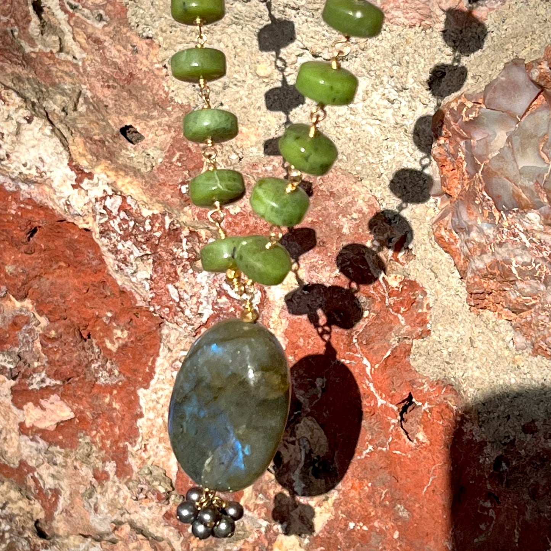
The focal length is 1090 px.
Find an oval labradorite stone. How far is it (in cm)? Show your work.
Location: (230, 405)
Edge pixels: (213, 489), (244, 322)
Span in the image = sqrt((244 - 213)**2 + (489 - 322)**2) = 170 px
Physical span ~ 2.9 cm
Distance = focal length * physical span / span in the image = 1090 * 2.9 / 170 = 18.6 cm
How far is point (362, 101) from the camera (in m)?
0.198
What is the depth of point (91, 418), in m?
0.201
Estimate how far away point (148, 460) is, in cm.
19.9
